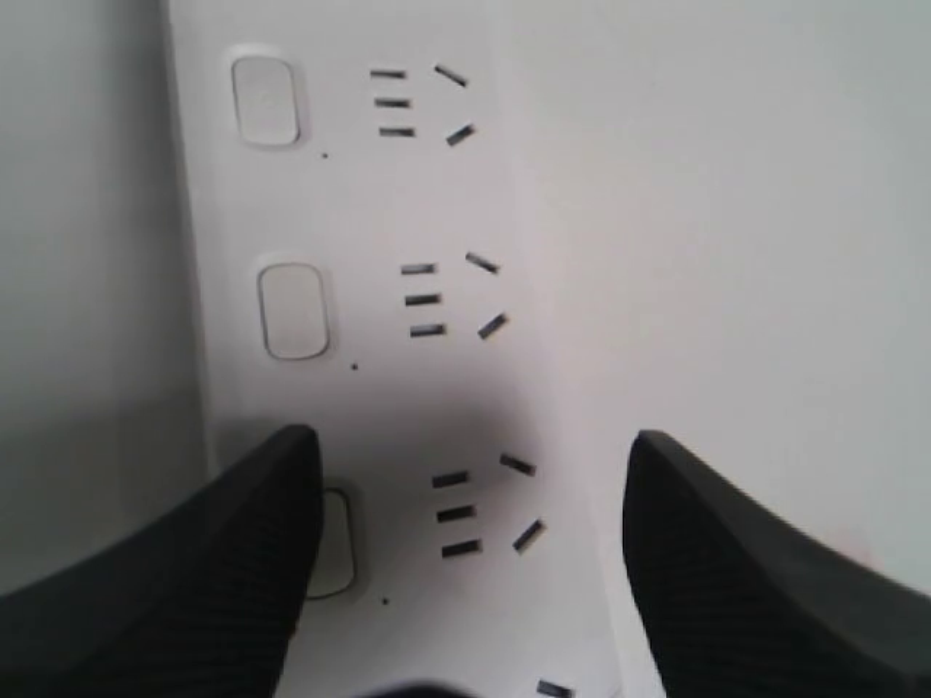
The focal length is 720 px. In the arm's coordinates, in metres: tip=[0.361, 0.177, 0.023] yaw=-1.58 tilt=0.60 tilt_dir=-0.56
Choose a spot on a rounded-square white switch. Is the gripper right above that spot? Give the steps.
Rounded-square white switch: pixel (264, 80)
Where the gripper would land: (452, 512)
Offset right in the image ≈ -0.037 m
Offset up in the image ≈ 0.077 m
Image right, in the arm's axes = (cos(yaw), sin(yaw)) = (cos(-1.58), sin(-1.58)) = (-0.009, -1.000)
Image up, in the arm's axes = (-sin(yaw), cos(yaw)) = (1.000, -0.009)
Move = offset right · image right + offset up · image up = -0.037 · (-0.009, -1.000) + 0.077 · (1.000, -0.009) = (0.077, 0.036) m
Goal = tip + move = (0.361, 0.177) + (0.077, 0.036) = (0.438, 0.213) m
Distance to move = √(0.077² + 0.036²) = 0.085 m
Lined up (within 0.02 m)? 0.085 ≥ 0.02, so no
